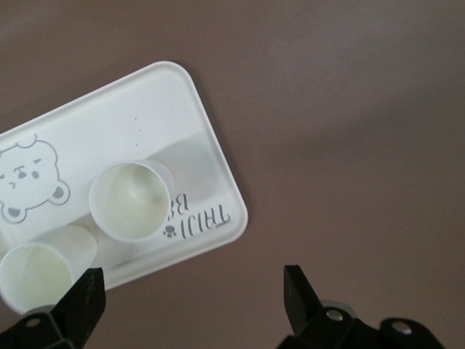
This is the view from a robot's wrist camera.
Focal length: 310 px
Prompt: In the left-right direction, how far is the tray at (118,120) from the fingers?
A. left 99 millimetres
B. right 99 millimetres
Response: A.

